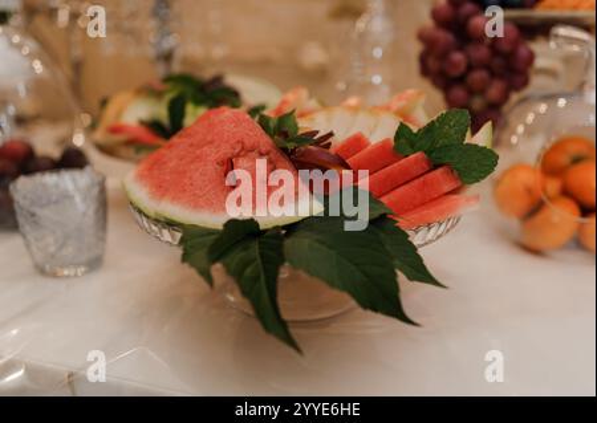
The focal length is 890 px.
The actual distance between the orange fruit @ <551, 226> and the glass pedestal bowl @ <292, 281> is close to 34.3 centimetres.
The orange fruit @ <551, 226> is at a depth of 93.7 centimetres.
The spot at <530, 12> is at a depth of 105.7 centimetres.
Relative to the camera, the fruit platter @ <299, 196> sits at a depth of 67.1 centimetres.
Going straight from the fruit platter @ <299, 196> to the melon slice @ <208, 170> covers 9.9 centimetres.
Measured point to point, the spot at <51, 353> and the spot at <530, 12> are 67.6 centimetres apart.
